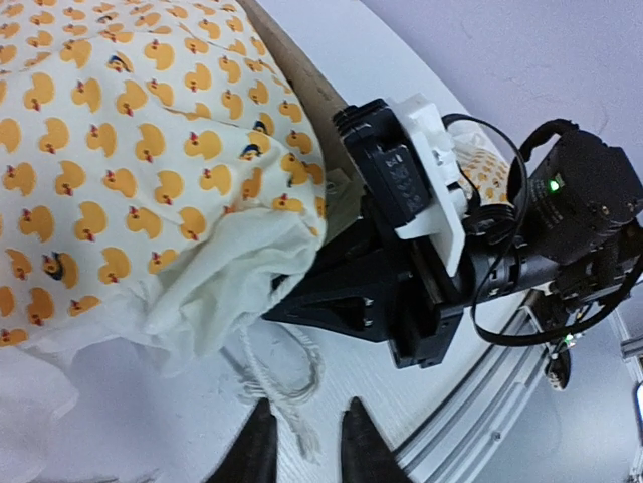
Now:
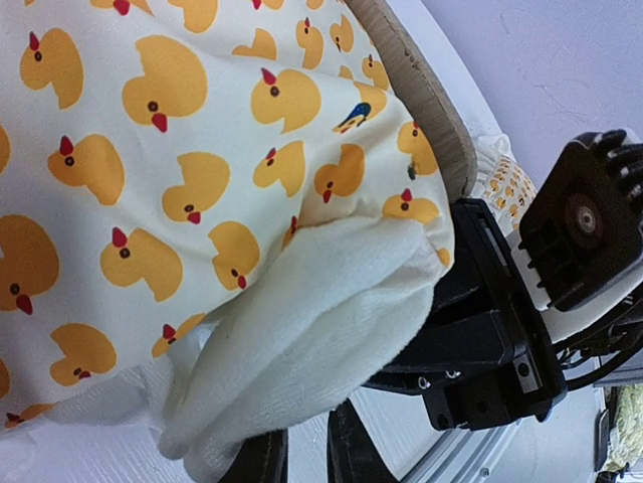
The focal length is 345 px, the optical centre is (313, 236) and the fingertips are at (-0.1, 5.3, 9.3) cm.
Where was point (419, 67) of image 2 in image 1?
[329, 98]
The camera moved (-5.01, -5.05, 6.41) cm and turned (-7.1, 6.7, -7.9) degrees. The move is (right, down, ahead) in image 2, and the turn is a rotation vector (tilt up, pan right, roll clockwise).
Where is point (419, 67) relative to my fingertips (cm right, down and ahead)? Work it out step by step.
Match in image 1: (329, 98)
Lens distortion: too large to triangulate
Depth ≈ 14.6 cm
Right of the camera ≈ 5.1 cm
Down from the camera ≈ -8.0 cm
Offset = (right, down, depth) - fingertips = (5.1, -8.0, 14.6) - (-0.1, 5.3, 9.3) = (5.2, -13.3, 5.3) cm
Between the fingers? no
